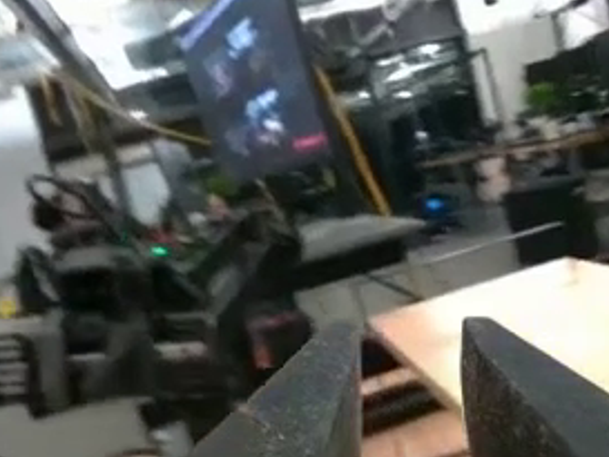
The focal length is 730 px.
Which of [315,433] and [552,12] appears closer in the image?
[315,433]

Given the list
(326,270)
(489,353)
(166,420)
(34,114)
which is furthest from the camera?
(34,114)

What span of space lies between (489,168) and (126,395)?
13.857 ft

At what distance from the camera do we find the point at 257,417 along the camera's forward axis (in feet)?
0.244

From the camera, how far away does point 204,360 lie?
0.592m

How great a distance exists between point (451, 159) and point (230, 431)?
478.8cm

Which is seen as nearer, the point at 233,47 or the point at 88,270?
the point at 88,270

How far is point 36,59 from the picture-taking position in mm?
4564

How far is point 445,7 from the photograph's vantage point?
15.427ft

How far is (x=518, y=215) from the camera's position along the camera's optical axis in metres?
3.974

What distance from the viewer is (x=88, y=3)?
14.937 ft

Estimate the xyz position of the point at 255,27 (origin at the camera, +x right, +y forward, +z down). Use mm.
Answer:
(-84, 1270, -350)

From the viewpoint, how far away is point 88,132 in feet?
15.039

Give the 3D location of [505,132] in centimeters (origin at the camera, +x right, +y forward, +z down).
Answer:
(132.4, 468.5, -63.0)

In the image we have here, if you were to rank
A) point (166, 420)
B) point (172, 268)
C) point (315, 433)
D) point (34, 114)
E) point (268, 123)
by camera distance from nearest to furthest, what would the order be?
point (315, 433) < point (172, 268) < point (166, 420) < point (268, 123) < point (34, 114)

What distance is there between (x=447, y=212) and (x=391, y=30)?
50.02 inches

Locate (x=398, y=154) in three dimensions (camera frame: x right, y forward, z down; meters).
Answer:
(0.630, 4.802, -0.490)

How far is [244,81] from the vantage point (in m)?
1.382

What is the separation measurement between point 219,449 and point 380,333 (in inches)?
20.59

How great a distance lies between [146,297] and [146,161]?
3743mm

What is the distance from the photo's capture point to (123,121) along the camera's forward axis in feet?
15.034

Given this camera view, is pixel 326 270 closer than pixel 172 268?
No

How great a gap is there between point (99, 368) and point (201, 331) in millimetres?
85
